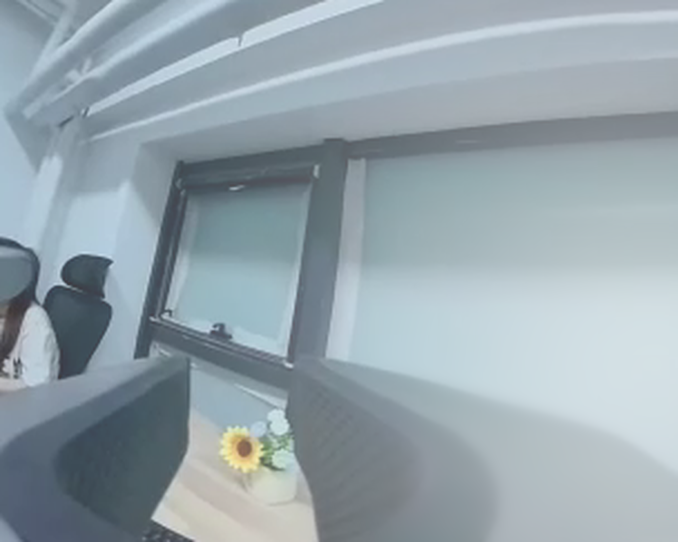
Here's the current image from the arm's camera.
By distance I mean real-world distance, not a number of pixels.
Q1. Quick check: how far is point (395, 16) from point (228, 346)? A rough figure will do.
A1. 135 cm

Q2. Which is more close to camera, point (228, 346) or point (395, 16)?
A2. Point (395, 16)

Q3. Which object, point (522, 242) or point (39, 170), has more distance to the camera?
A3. Point (39, 170)

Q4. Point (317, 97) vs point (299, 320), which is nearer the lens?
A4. Point (317, 97)

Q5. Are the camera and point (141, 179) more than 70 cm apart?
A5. Yes

